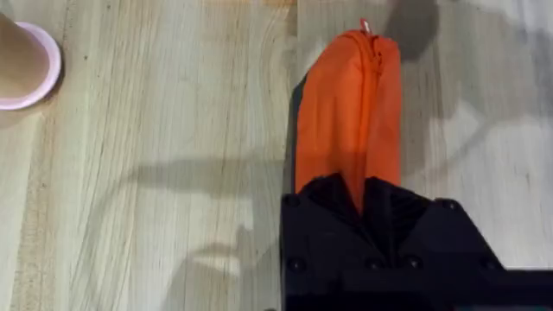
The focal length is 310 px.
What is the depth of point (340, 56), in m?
0.22
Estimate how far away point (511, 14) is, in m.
0.31
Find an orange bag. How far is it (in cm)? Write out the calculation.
Position in the image: (350, 104)
Opposite edges: (297, 119), (399, 122)
Apparent size = √((399 - 297)² + (122 - 119)²) = 102 px
Actual size ≈ 7.3 cm
Distance = focal length · actual size / apparent size = 310 · 7.3 / 102 = 22.2 cm
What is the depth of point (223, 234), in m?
0.27
